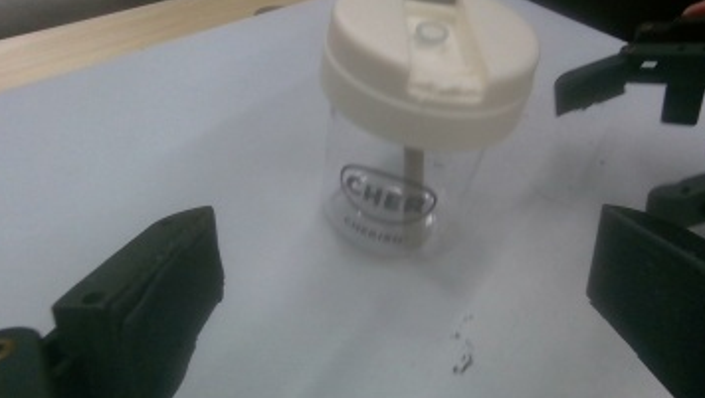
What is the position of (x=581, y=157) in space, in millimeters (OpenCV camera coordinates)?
(167, -30, 308)

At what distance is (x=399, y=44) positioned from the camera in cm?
14.2

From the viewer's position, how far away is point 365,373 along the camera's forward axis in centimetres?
18.4

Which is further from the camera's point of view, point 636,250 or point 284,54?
point 284,54

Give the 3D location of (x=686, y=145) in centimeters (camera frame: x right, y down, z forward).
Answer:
(26.8, -4.3, 33.6)

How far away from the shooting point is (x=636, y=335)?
7.9 centimetres

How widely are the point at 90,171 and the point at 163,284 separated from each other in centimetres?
20.7

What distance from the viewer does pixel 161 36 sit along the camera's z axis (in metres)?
0.384

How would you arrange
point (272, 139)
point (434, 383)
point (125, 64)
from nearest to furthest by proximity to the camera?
point (434, 383) → point (272, 139) → point (125, 64)

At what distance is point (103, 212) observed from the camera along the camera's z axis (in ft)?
0.732

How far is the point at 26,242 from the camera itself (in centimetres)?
20.6

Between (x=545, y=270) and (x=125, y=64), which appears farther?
(x=125, y=64)

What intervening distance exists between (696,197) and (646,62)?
0.322 feet

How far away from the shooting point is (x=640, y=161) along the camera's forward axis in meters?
0.313

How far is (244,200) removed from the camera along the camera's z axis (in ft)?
0.789

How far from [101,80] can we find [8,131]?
6.6 centimetres

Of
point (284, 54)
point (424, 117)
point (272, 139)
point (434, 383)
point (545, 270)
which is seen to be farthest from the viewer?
point (284, 54)

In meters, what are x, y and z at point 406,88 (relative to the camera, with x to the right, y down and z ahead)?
(0.018, -0.036, 0.138)

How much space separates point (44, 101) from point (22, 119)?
1.9 centimetres

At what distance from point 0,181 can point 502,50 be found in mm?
253

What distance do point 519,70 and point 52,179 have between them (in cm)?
23.8

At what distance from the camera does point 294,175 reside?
259 millimetres

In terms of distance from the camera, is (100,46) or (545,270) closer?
(545,270)
